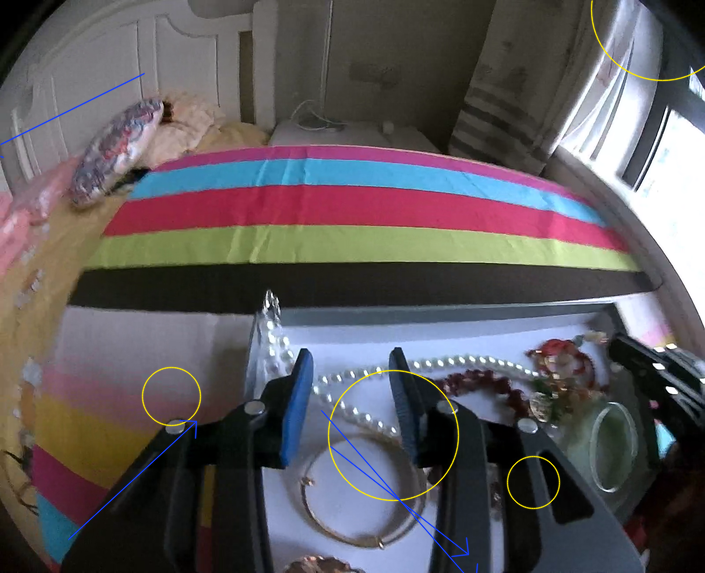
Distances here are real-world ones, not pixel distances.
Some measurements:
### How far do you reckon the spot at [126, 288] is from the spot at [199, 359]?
10.2 centimeters

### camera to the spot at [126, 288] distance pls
16.4 centimeters

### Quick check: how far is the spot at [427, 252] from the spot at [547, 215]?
24.1 centimeters

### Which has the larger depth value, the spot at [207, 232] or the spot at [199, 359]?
the spot at [207, 232]

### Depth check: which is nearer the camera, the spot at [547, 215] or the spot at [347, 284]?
the spot at [347, 284]

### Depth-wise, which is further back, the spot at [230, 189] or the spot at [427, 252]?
the spot at [230, 189]

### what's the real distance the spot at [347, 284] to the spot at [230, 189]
17.2 centimeters

